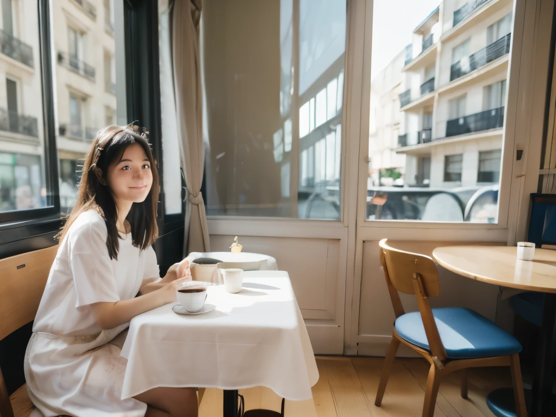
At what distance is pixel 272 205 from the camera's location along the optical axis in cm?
235

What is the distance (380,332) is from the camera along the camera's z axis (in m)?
2.26

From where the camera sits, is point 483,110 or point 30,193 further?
point 483,110

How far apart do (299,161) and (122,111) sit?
1.08 meters

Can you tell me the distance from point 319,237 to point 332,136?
2.21 feet

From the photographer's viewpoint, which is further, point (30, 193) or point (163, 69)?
point (163, 69)

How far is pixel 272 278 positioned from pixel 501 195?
175cm

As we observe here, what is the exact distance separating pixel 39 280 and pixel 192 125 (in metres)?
1.23

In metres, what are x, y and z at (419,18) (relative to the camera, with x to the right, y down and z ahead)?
(0.91, -1.22, 2.16)

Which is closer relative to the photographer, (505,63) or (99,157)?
(99,157)

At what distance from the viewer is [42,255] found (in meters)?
1.16

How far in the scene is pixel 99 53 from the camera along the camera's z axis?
5.59ft

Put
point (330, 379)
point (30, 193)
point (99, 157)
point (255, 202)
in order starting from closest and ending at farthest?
point (99, 157) → point (30, 193) → point (330, 379) → point (255, 202)

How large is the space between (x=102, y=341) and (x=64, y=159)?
0.80 meters

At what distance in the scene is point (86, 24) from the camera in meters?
1.62

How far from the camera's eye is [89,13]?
164cm

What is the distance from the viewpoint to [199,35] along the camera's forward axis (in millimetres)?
2218

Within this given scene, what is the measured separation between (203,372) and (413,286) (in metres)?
0.93

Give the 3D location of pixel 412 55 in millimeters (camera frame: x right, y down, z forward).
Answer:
(879, -995, 2192)

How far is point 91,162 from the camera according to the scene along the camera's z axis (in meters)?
1.10

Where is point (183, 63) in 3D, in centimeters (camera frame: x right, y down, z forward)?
(-56, -86, 206)

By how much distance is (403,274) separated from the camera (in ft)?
4.74

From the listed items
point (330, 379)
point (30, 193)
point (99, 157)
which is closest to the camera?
point (99, 157)
